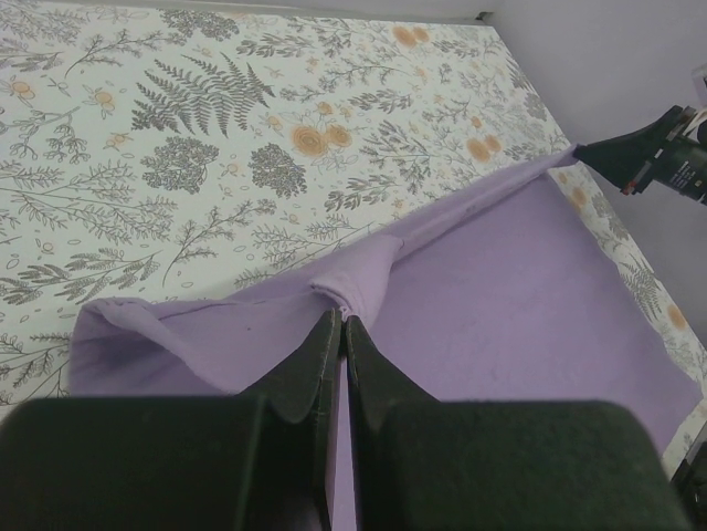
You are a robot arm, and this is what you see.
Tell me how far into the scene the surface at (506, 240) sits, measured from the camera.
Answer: ~0.543 meters
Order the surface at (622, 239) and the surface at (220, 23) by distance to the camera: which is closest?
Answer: the surface at (220, 23)
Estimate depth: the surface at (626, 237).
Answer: ~0.689 meters
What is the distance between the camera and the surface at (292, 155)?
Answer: ~0.440 meters
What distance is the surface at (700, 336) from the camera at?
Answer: ~0.682 meters
